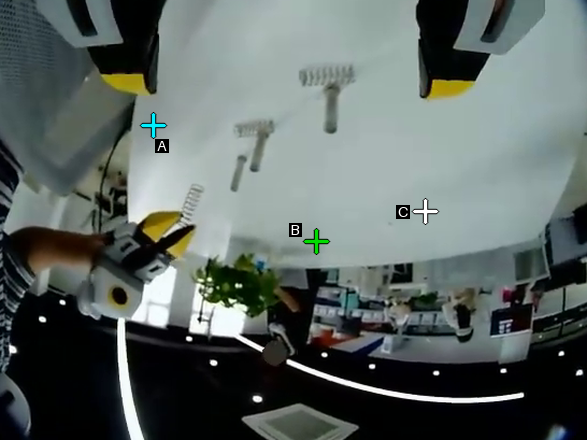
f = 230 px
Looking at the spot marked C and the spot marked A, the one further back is the spot marked C.
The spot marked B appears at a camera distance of 813 mm.
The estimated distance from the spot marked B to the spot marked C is 427 mm.
